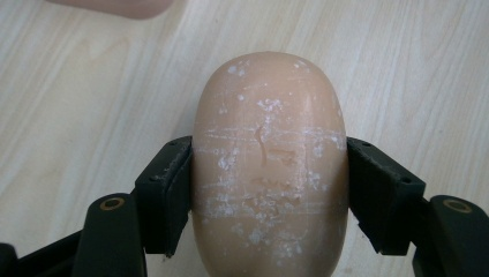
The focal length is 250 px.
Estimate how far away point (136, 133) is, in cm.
13.7
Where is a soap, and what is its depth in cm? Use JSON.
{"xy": [270, 158], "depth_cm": 7.5}
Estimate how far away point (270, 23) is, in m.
0.147
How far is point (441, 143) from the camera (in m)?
0.142
